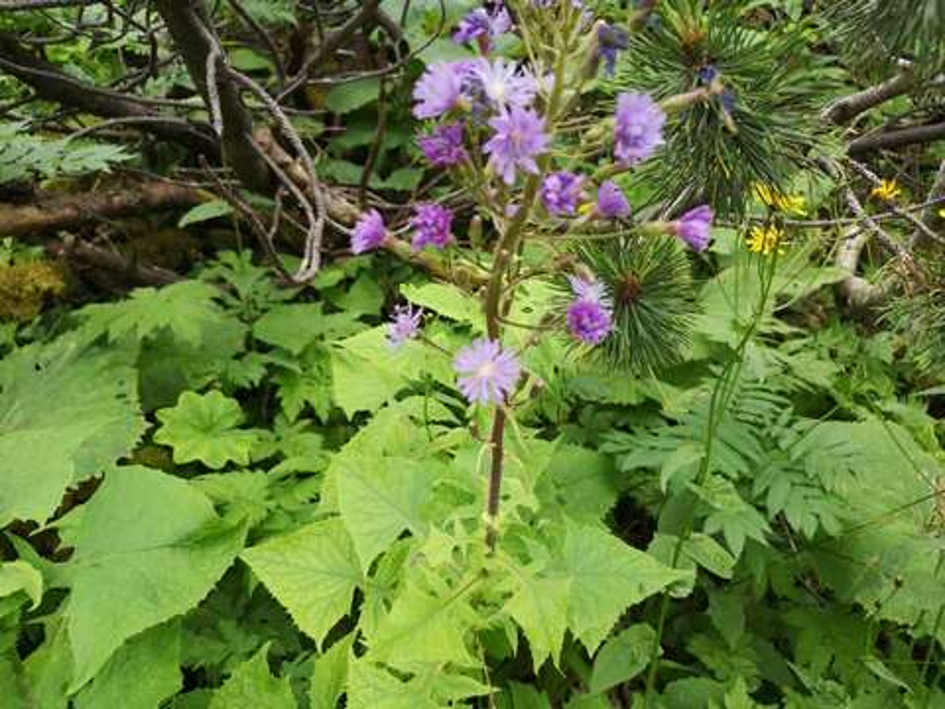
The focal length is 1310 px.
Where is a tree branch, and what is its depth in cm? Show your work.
Pixel: (869, 99)
Edges: (825, 119), (914, 77)
Span in pixels = √((914 - 825)² + (119 - 77)²) = 98 px
Physical span ≈ 5.3 cm
Depth = focal length · physical span / span in pixels = 1310 · 5.3 / 98 = 70.8 cm
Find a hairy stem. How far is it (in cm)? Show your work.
Pixel: (495, 477)
Edges: (491, 552), (501, 406)
Span in pixels = √((501 - 491)² + (552 - 406)²) = 146 px
Physical span ≈ 6.1 cm
Depth = focal length · physical span / span in pixels = 1310 · 6.1 / 146 = 54.7 cm
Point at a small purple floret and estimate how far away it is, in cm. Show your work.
Pixel: (516, 142)
Edges: (503, 178), (530, 109)
Span in pixels = √((530 - 503)² + (178 - 109)²) = 74 px
Physical span ≈ 2.6 cm
Depth = focal length · physical span / span in pixels = 1310 · 2.6 / 74 = 46.0 cm
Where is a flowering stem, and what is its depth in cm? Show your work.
Pixel: (495, 302)
Edges: (491, 550), (562, 50)
Span in pixels = √((562 - 491)² + (550 - 50)²) = 505 px
Physical span ≈ 19.9 cm
Depth = focal length · physical span / span in pixels = 1310 · 19.9 / 505 = 51.6 cm
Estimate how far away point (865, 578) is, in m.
0.721
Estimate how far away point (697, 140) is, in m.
0.543
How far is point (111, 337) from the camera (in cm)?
87.5
